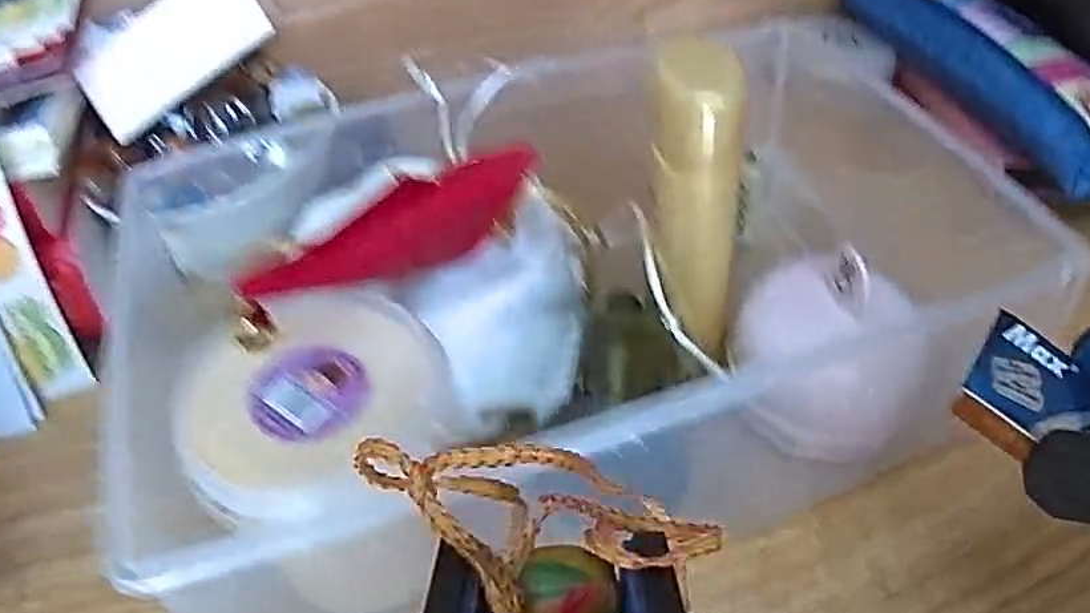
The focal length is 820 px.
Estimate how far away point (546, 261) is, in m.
0.246
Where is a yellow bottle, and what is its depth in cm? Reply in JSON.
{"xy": [702, 97], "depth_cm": 19.3}
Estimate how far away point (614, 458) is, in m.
0.166
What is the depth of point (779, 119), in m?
0.321
